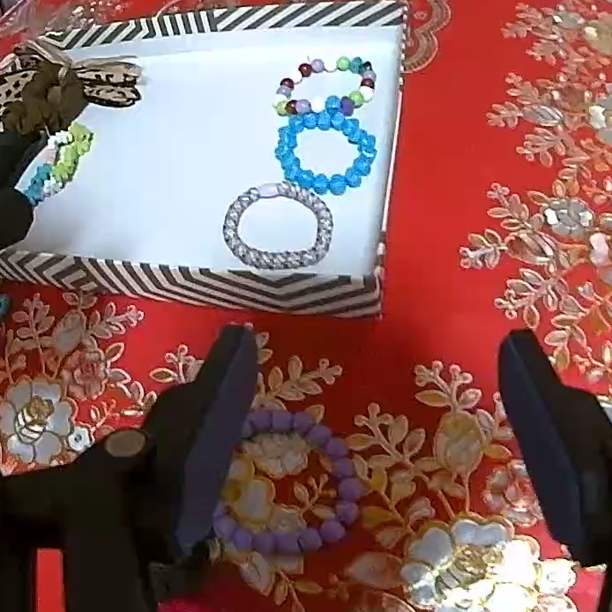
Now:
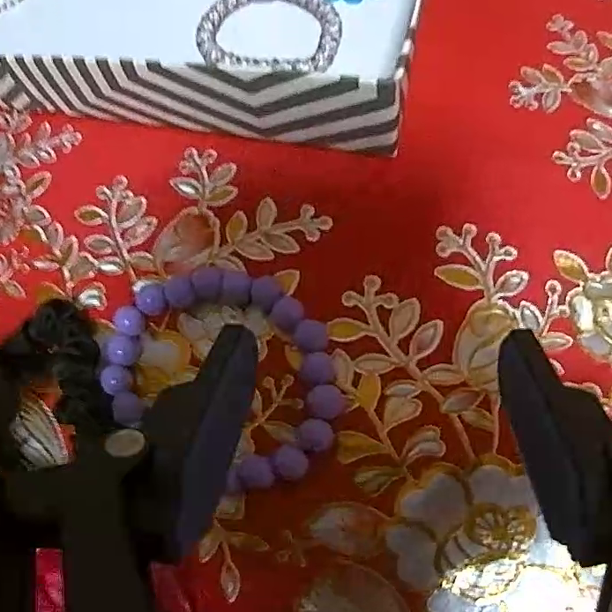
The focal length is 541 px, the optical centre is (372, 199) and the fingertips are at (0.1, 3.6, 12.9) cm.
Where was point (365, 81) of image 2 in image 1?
[355, 278]
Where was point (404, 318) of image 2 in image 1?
[397, 430]
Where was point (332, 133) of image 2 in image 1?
[335, 308]
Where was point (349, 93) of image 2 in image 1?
[345, 285]
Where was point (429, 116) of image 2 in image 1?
[402, 285]
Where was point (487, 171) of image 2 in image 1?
[446, 323]
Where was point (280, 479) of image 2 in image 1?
[326, 542]
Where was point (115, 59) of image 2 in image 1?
[175, 266]
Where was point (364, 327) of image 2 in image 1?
[372, 438]
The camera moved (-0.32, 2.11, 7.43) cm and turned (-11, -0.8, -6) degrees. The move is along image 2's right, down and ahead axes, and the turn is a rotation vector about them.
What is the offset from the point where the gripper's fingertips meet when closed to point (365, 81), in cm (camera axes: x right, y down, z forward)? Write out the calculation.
In image 1: (355, 278)
Lens distortion: small
Corrected for the turn = (355, 278) rotated by (11, 0.8, 6) degrees = (360, 172)
Shift in y = 172 - 81 = 91 px
Pixels from centre = 172 - 199 = -27 px
Depth = (focal length × move down - pixels from centre × move ahead) / shift = (541 × 2.11 - (-27) × 7.43) / 91 = (1141.51 - (-200.61)) / 91 = 1342.12 / 91 = 14.7 cm
Right of the camera = (x - centre x) × depth / focal length = (365 - 372) × 14.7 / 541 = -0.2 cm
Down from the camera = (y - centre y) × depth / focal length = (81 - 199) × 14.7 / 541 = -3.2 cm
From the fingertips = (right, down, depth) - fingertips = (-0.2, -3.2, 14.7) - (0.1, 3.6, 12.9) = (-0.3, -6.8, 1.8) cm
Between the fingers? no
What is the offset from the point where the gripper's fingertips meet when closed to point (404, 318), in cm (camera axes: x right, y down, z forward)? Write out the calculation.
In image 1: (397, 430)
Lens distortion: significant, but it mostly cancels in the depth
Corrected for the turn = (397, 430) rotated by (11, 0.8, 6) degrees = (385, 317)
Shift in x = 385 - 404 = -19 px
Pixels from centre = 385 - 372 = 13 px
Depth = (focal length × move right - pixels from centre × move ahead) / shift = (541 × (-0.32) - 13 × 7.43) / (-19) = (-173.12 - 96.59) / (-19) = -269.71 / (-19) = 14.2 cm
Right of the camera = (x - centre x) × depth / focal length = (404 - 372) × 14.2 / 541 = 0.8 cm
Down from the camera = (y - centre y) × depth / focal length = (318 - 199) × 14.2 / 541 = 3.1 cm
From the fingertips = (right, down, depth) - fingertips = (0.8, 3.1, 14.2) - (0.1, 3.6, 12.9) = (0.7, -0.5, 1.3) cm
Between the fingers? maybe
